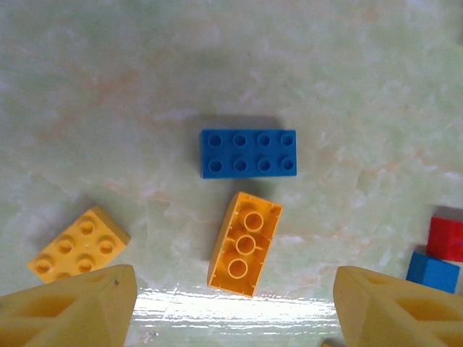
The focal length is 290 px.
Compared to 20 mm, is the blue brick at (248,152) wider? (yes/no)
Yes
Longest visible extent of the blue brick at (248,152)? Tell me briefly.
The longest side of the blue brick at (248,152) is approximately 65 mm.
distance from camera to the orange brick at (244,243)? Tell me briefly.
From where the picture was taken, the orange brick at (244,243) is about 192 mm away.
